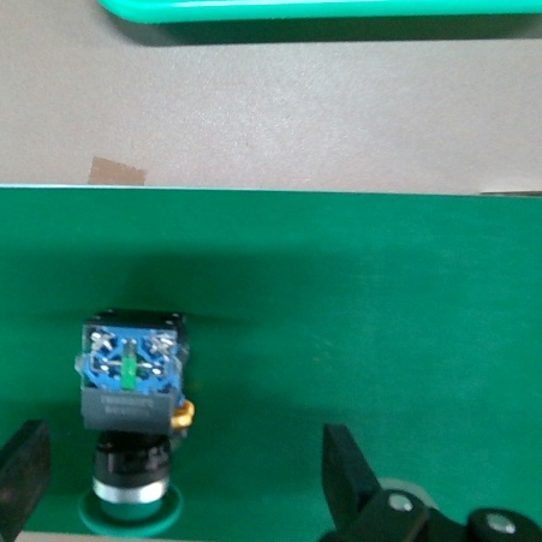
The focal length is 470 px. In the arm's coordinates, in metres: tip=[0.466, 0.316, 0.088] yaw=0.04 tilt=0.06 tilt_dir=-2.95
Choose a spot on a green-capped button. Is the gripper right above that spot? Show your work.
Green-capped button: at (129, 410)
Spot straight below the gripper: (194, 418)
Error right in the picture ≈ -0.020 m
Error up in the picture ≈ 0.013 m
Picture right, in the arm's axes = (cos(yaw), sin(yaw)) = (cos(0.04), sin(0.04)) = (0.999, 0.040)
Picture up, in the arm's axes = (-sin(yaw), cos(yaw)) = (-0.040, 0.999)
Move = error right * picture right + error up * picture up = -0.020 * (0.999, 0.040) + 0.013 * (-0.040, 0.999) = (-0.021, 0.012) m
Goal = tip + move = (0.466, 0.316) + (-0.021, 0.012) = (0.445, 0.328) m
Length of the move = sqrt((-0.021)^2 + 0.012^2) = 0.024 m
Lined up (within 0.02 m)? 0.024 >= 0.02, so no
